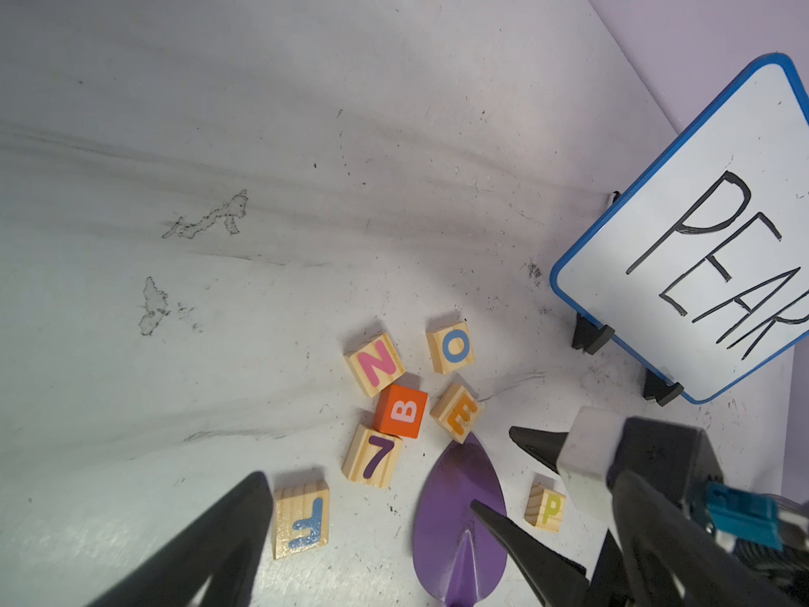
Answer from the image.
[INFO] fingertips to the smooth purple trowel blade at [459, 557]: 17.9 cm
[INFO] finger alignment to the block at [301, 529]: 8.3 cm left, then 10.9 cm down
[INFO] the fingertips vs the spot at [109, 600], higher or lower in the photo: higher
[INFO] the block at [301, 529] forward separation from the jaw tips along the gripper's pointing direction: 5.5 cm
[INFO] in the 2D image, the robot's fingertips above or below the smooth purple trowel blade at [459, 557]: above
